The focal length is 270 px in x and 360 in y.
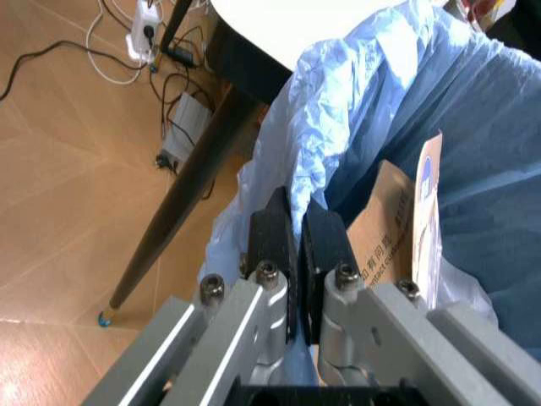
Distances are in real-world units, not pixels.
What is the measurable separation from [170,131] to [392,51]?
3.229 ft

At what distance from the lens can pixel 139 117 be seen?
3.285 ft

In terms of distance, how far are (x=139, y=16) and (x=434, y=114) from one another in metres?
1.100

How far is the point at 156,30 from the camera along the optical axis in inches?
40.66

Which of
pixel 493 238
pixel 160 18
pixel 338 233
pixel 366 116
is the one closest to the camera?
pixel 338 233

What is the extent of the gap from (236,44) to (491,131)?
18.7cm

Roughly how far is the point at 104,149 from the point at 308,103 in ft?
3.137

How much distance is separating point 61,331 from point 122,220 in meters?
0.273

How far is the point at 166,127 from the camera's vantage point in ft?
3.465

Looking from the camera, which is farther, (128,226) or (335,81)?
(128,226)

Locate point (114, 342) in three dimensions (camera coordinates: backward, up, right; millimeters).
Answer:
(-725, -272, -412)

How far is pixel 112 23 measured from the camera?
106.4 cm

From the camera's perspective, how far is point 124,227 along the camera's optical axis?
84.2 cm

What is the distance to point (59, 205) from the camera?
0.762 metres

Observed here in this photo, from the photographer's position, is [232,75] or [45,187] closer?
[232,75]

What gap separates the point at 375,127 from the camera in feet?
0.532

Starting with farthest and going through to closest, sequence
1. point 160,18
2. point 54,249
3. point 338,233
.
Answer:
point 160,18, point 54,249, point 338,233

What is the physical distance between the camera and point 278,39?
0.223 m

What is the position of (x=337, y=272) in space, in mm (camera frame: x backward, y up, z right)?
(-86, -16, 22)

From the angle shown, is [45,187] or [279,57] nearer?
[279,57]

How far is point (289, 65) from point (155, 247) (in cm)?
39.8

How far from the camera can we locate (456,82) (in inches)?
6.58

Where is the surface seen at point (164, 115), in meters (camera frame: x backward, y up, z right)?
(-1.067, 0.269, -0.408)
